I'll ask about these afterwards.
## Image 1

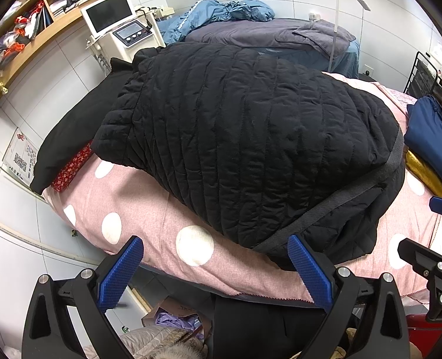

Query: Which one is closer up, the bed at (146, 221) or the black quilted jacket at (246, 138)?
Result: the black quilted jacket
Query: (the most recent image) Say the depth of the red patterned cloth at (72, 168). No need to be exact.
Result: 17 inches
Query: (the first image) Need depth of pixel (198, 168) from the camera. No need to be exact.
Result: 9 inches
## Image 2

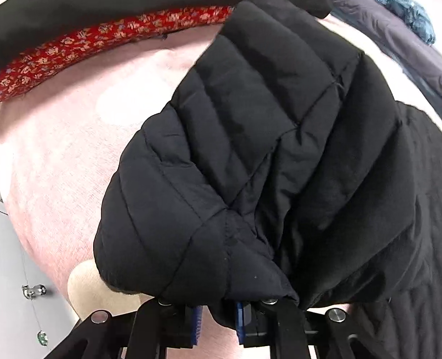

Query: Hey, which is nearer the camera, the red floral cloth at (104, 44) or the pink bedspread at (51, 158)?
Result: the pink bedspread
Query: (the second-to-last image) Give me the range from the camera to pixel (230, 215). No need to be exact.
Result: 9 inches
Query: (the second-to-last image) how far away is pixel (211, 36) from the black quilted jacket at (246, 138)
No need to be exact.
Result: 53 inches
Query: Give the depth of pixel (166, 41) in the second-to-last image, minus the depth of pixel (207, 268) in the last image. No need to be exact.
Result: 42 inches
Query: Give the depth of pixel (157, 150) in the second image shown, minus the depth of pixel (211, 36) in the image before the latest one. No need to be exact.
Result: -36 inches
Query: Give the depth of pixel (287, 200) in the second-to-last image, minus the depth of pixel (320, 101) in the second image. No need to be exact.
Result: 4 inches
